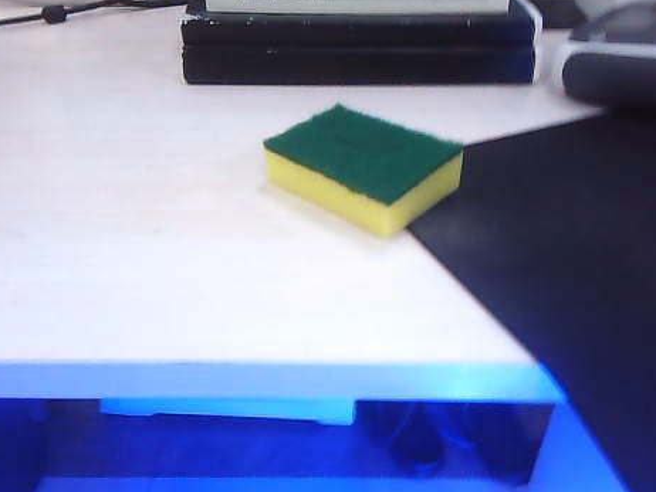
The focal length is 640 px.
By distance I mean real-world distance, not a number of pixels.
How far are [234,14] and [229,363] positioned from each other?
0.350m

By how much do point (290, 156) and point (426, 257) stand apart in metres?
0.103

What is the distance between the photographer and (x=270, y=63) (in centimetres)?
53.3

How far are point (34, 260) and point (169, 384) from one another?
117 millimetres

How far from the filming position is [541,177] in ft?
1.345

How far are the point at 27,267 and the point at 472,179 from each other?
26.5 centimetres

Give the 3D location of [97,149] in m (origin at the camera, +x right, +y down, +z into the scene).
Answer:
(-0.161, -0.067, 0.448)

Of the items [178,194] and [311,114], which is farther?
[311,114]

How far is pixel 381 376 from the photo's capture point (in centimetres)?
28.9

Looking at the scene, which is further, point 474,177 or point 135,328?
point 474,177

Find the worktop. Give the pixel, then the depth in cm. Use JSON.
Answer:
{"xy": [61, 241], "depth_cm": 36.0}

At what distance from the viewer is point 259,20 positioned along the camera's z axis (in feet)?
1.731

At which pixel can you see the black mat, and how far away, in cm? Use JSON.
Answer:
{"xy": [614, 284], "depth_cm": 32.5}

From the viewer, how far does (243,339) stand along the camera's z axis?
29.7cm

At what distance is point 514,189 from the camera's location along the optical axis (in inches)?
15.70

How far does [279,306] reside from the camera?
0.315 metres

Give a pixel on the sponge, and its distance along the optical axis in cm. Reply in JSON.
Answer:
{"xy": [365, 169], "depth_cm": 36.9}

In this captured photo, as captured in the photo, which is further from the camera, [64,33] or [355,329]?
[64,33]

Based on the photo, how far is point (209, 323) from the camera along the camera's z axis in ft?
1.004

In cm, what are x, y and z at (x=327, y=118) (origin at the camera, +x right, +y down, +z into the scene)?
(0.0, -8.3, 41.8)
